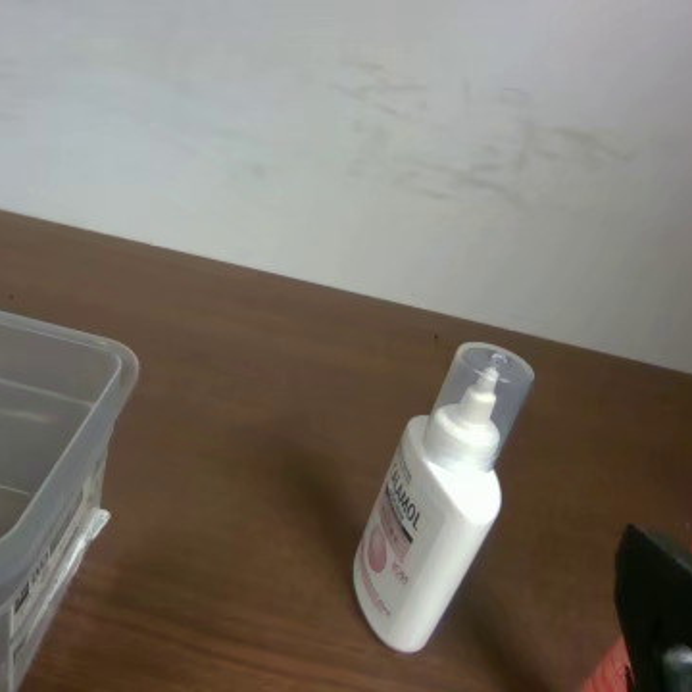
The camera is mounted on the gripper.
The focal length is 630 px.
<question>Could a parallel gripper set to 0.03 m close around the bottle at [437, 502]? Format: JSON</question>
<answer>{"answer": false}</answer>
<question>What depth does the camera see the bottle at [437, 502] at (metres)? Round it. Format: JSON</question>
<answer>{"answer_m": 0.24}</answer>
